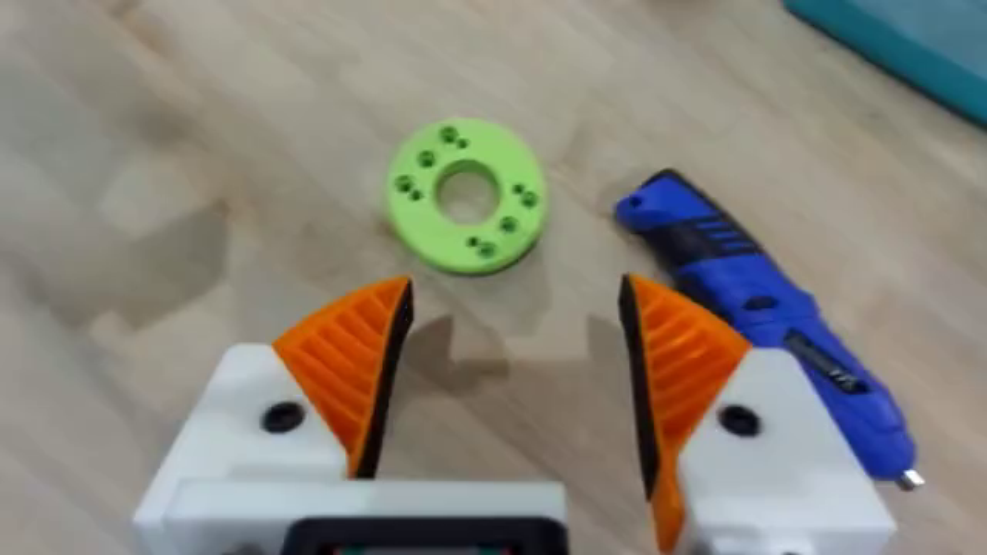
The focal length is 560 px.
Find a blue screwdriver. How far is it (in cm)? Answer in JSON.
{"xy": [764, 326], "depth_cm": 29.5}
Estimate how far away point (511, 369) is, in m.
0.32
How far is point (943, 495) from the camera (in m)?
0.33
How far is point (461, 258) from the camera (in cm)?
30.4
